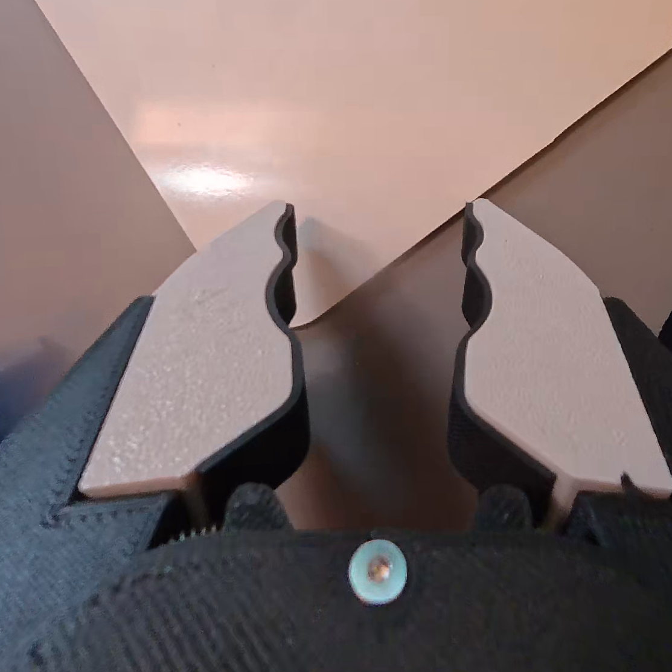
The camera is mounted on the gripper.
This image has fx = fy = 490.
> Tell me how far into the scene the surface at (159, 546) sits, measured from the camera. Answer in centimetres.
6.5 centimetres.
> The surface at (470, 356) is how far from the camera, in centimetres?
8.1 centimetres.
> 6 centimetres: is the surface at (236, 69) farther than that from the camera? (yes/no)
Yes.
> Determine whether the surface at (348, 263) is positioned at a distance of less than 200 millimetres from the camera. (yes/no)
Yes.
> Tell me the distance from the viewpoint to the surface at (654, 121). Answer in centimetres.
12.3 centimetres.
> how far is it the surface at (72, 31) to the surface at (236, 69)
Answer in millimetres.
67 millimetres.
